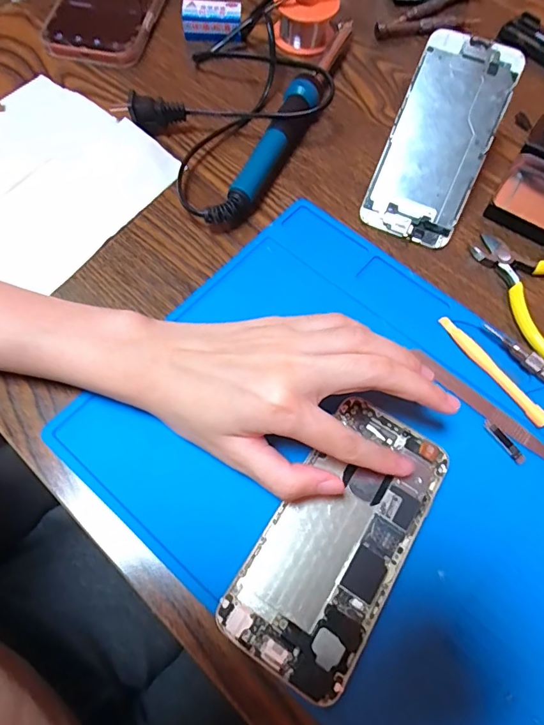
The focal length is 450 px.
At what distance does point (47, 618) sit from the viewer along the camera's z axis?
1.328 feet

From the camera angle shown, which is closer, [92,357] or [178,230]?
[92,357]

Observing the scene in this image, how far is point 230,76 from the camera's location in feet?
1.23

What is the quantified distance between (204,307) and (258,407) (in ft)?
0.35

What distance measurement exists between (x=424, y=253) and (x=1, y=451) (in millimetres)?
445

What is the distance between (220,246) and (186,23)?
22.9 centimetres

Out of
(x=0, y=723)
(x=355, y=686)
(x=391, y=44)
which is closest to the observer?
(x=355, y=686)

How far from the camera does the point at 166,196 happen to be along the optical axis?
318 millimetres

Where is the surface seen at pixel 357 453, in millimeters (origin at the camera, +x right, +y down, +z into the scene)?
(41, 44, 215)

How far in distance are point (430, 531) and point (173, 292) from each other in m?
0.20

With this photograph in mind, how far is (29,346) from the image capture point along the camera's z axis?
0.738 ft

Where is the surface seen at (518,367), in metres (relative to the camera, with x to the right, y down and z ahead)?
(0.150, 0.003, 0.273)

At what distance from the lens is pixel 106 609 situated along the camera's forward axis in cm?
42.2

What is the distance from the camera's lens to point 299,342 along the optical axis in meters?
0.22

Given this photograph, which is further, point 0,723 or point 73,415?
point 0,723

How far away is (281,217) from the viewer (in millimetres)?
311

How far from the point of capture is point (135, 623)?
0.43 meters

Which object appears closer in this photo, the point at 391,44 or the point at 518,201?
the point at 518,201

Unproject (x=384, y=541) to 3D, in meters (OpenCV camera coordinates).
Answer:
(0.057, 0.091, 0.227)

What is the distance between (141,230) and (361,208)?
0.15m

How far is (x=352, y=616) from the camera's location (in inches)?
8.36

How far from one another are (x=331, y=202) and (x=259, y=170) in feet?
0.18

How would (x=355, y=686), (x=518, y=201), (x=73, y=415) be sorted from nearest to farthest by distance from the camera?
(x=355, y=686) → (x=73, y=415) → (x=518, y=201)
